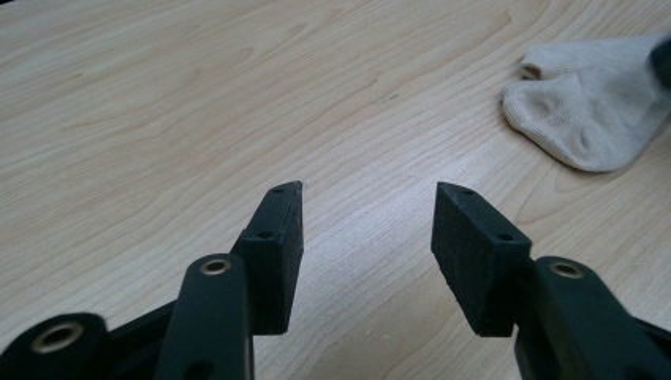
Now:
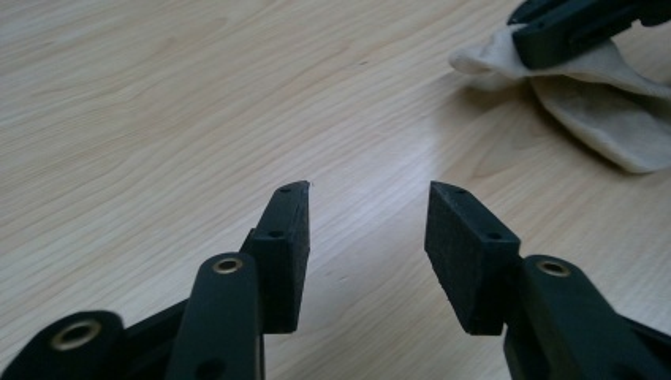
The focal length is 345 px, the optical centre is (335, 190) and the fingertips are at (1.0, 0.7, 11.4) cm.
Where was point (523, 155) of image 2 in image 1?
[568, 199]
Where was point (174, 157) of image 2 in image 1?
[204, 197]
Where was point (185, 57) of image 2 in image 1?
[213, 90]
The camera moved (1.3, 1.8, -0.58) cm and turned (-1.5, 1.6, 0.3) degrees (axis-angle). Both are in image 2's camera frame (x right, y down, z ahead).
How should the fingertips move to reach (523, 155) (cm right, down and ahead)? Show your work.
Match in image 1: (568, 199)
Lens distortion: small
With the camera's turn undone = (568, 199) rotated by (1.5, -1.6, -0.3) degrees = (554, 189)
Parallax in y = 189 - 155 = 34 px
Pixels from centre = 189 - 190 = -1 px
Depth = (focal length * move down - pixels from centre * move ahead) / parallax = (345 * 1.8 - (-1) * (-0.58)) / 34 = (621 - 0.58) / 34 = 620.42 / 34 = 18.2 cm
Right of the camera = (x - centre x) * depth / focal length = (523 - 335) * 18.2 / 345 = 9.9 cm
Down from the camera = (y - centre y) * depth / focal length = (155 - 190) * 18.2 / 345 = -1.8 cm
Offset = (right, down, depth) - fingertips = (9.9, -1.8, 18.2) - (1.0, 0.7, 11.4) = (8.9, -2.5, 6.8) cm
Would the fingertips close on that exact spot? no
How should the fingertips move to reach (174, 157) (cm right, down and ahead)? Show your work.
Match in image 1: (204, 197)
Lens distortion: small
With the camera's turn undone = (204, 197) rotated by (1.5, -1.6, -0.3) degrees = (193, 189)
Parallax in y = 189 - 157 = 32 px
Pixels from centre = 189 - 190 = -1 px
Depth = (focal length * move down - pixels from centre * move ahead) / parallax = (345 * 1.8 - (-1) * (-0.58)) / 32 = (621 - 0.58) / 32 = 620.42 / 32 = 19.4 cm
Right of the camera = (x - centre x) * depth / focal length = (174 - 335) * 19.4 / 345 = -9.1 cm
Down from the camera = (y - centre y) * depth / focal length = (157 - 190) * 19.4 / 345 = -1.9 cm
Offset = (right, down, depth) - fingertips = (-9.1, -1.9, 19.4) - (1.0, 0.7, 11.4) = (-10.1, -2.6, 8.0) cm
Would the fingertips close on that exact spot? no
